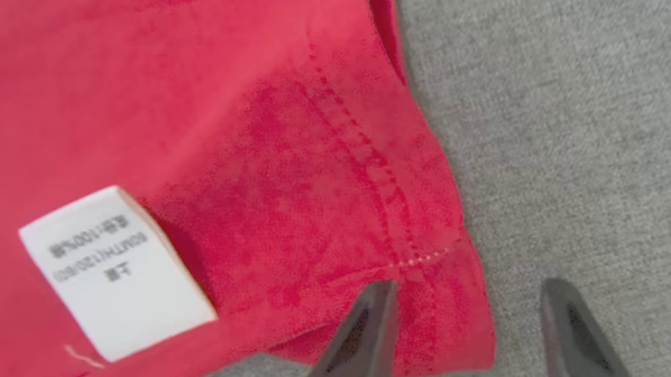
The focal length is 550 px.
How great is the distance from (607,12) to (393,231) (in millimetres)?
64

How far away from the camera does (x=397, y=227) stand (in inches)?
4.52

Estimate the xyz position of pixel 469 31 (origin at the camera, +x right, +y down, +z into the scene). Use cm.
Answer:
(2.9, -3.4, 11.9)

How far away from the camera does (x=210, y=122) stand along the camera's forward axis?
129mm

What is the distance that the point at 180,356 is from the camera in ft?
0.408

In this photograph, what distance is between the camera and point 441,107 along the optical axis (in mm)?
120

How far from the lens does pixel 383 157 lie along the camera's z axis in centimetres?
11.7

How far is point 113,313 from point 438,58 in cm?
8.3

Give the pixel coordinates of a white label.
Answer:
(116, 274)

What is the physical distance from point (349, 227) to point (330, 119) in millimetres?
23

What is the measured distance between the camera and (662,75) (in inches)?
4.03

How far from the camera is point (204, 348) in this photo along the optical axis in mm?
123

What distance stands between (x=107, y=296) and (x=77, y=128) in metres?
0.046

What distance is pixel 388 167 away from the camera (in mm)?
117

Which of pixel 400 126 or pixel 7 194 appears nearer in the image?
pixel 400 126

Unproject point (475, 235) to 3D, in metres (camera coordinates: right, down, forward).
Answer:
(0.029, 0.010, 0.115)

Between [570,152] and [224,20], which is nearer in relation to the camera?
[570,152]
